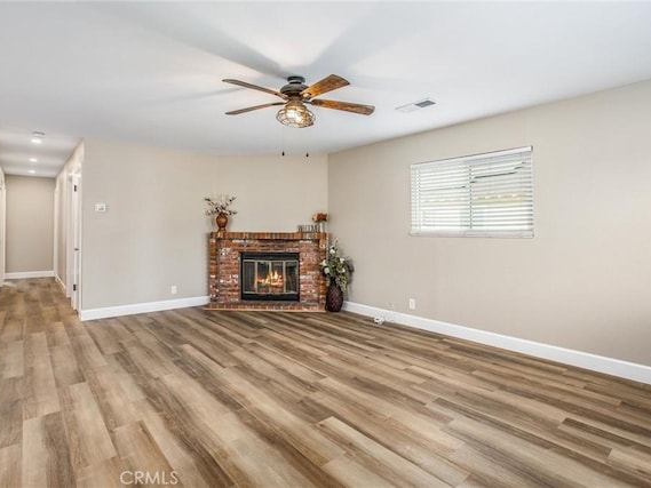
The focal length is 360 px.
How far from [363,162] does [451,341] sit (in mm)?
2857

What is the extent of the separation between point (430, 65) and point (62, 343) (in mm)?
4712

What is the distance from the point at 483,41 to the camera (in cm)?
243

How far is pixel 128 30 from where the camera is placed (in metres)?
2.38

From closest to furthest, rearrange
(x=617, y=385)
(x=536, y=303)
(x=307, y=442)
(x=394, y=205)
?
(x=307, y=442)
(x=617, y=385)
(x=536, y=303)
(x=394, y=205)

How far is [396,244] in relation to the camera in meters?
5.04

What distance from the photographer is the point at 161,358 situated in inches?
144

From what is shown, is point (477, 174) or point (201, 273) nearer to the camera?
point (477, 174)

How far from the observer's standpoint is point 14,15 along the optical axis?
224cm

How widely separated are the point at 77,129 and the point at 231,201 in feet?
7.59

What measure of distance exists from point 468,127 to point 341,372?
3082 mm

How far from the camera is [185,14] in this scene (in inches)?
85.9

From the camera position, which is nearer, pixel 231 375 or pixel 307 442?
pixel 307 442

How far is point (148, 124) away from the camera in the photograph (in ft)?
14.6

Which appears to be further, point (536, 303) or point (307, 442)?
point (536, 303)

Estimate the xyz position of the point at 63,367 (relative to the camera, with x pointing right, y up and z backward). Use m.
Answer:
(-2.41, -1.14, -3.43)

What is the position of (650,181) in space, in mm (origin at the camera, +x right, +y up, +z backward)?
(2719, 526, -2927)

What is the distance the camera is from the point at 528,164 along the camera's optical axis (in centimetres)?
370

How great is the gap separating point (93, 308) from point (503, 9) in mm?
5814

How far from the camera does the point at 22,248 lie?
30.8ft

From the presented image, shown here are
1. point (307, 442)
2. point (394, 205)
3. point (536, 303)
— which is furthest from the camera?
point (394, 205)

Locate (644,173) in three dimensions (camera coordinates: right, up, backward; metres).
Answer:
(2.69, 0.60, -2.95)

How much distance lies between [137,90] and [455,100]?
2992 mm
